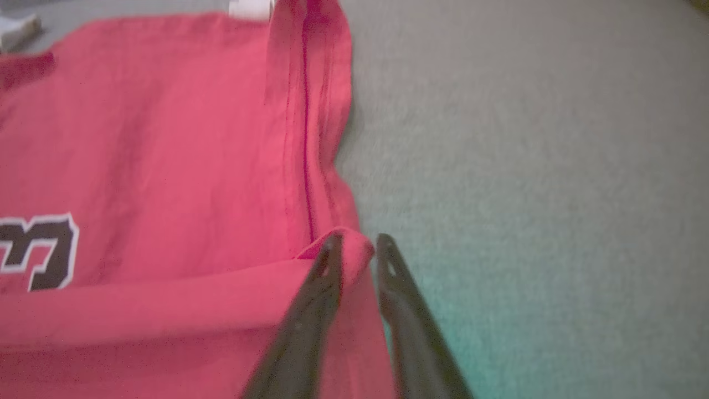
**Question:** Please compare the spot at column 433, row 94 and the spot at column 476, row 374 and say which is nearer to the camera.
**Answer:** spot at column 476, row 374

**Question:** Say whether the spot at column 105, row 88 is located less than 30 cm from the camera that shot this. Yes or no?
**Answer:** Yes.

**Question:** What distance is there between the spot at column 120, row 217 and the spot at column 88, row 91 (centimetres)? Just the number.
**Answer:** 9.0

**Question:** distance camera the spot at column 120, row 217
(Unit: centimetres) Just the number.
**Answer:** 13.3

